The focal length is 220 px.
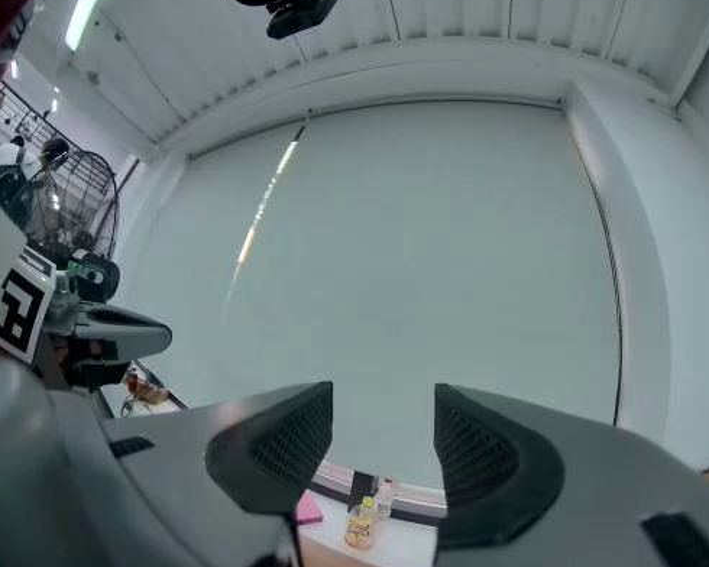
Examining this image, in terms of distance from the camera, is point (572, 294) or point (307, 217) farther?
point (307, 217)

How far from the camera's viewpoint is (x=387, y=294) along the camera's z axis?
0.82 meters

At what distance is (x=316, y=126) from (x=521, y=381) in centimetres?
192.2

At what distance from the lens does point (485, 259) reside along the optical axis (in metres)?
0.73

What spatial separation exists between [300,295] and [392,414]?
606 mm

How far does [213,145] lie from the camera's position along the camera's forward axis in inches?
80.69

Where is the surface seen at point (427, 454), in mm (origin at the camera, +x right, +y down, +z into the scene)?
(226, 577, 599)

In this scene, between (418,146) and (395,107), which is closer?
(418,146)

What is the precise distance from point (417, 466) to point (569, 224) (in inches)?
43.51

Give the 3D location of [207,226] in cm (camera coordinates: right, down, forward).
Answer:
(-108.8, -40.7, 145.6)

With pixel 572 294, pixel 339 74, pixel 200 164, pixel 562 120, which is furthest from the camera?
pixel 200 164

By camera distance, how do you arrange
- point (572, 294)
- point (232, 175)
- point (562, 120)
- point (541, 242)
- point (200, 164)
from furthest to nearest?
point (200, 164), point (232, 175), point (562, 120), point (541, 242), point (572, 294)

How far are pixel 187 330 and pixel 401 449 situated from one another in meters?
1.33

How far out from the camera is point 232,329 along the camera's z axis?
1.05 meters

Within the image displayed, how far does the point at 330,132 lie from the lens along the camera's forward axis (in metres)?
1.32

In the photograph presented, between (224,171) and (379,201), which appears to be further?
(224,171)

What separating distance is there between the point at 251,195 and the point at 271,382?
3.816 feet

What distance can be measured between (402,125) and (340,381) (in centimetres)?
140.8

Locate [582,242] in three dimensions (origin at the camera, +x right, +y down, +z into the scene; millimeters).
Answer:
(913, -163, 599)

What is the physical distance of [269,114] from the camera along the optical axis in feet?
5.36

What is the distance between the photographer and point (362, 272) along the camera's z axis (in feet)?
2.92

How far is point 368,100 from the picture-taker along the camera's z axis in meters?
1.31

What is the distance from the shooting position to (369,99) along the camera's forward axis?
1306 mm
